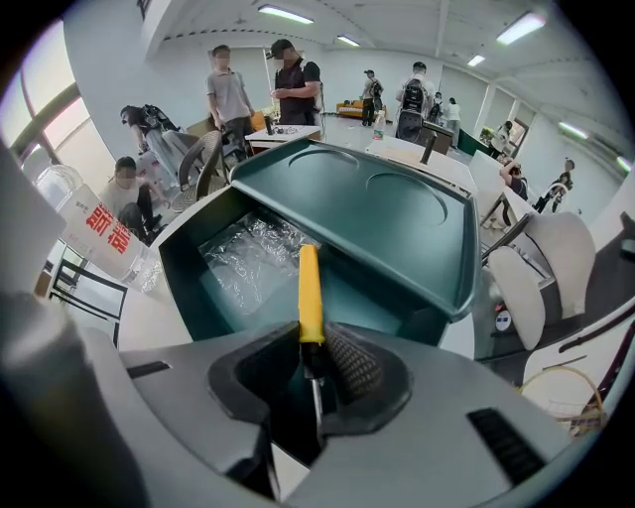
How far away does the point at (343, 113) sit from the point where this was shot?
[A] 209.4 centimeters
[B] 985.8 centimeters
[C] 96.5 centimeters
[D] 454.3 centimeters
D
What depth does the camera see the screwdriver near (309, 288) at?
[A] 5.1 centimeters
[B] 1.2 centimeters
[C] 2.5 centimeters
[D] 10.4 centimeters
D
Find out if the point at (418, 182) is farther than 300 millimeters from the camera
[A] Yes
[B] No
B
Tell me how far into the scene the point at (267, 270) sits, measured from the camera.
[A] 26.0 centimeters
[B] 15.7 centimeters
B
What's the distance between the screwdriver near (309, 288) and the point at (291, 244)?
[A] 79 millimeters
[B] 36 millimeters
A
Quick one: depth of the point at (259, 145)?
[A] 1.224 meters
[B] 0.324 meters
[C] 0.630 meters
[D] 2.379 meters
A
